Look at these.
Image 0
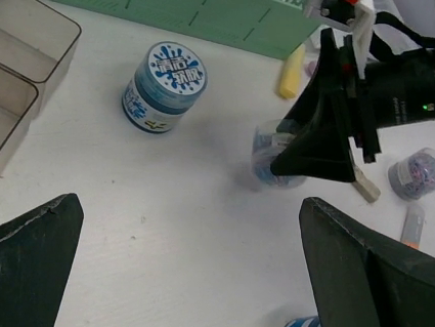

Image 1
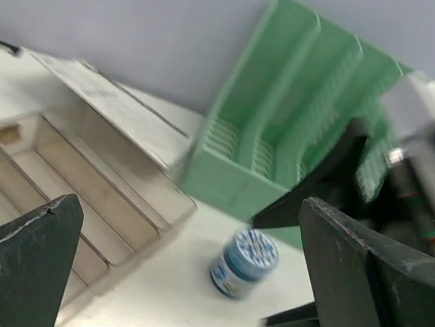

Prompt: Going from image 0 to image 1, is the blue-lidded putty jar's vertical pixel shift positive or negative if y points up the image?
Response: negative

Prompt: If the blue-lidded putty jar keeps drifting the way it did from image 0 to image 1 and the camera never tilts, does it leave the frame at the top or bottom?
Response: bottom

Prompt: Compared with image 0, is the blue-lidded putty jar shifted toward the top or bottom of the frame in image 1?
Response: bottom

